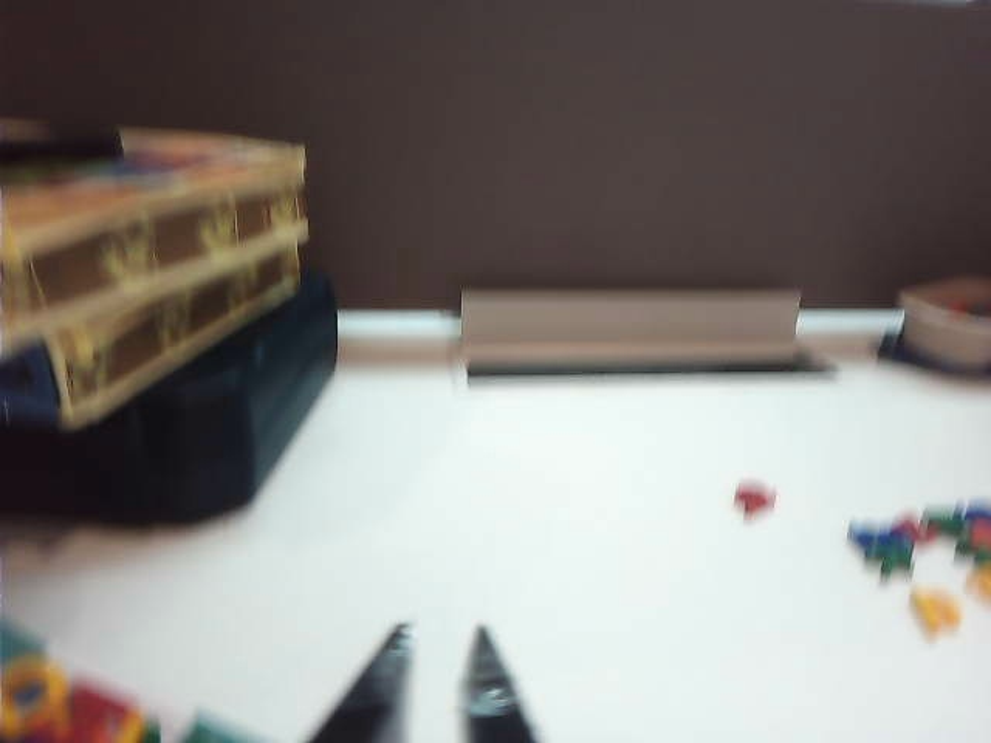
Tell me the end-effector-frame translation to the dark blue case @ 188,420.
left by 177 millimeters, down by 140 millimeters, forward by 274 millimeters

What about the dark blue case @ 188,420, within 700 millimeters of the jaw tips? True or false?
true

